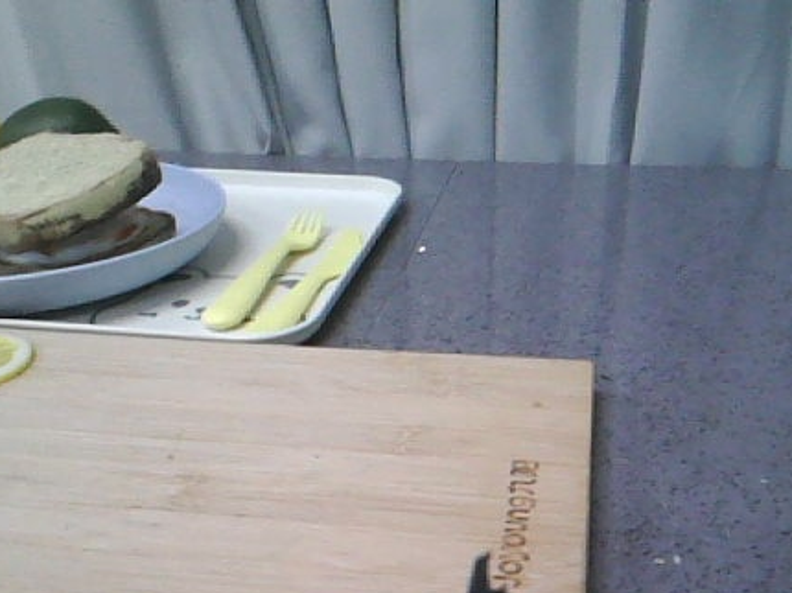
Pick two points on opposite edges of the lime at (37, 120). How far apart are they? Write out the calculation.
True size: about 6.8 cm
Opposite edges: (1, 126), (100, 111)
Apparent size = sqrt((100 - 1)^2 + (126 - 111)^2) = 100 px
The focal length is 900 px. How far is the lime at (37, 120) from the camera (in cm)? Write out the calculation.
Distance = focal length * true size / apparent size = 900 * 6.8 / 100 = 61.2 cm
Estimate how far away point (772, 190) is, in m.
0.67
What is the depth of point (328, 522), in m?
0.31
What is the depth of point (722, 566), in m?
0.31
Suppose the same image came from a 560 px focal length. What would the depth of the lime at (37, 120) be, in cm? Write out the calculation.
Distance = focal length * true size / apparent size = 560 * 6.8 / 100 = 38.1 cm
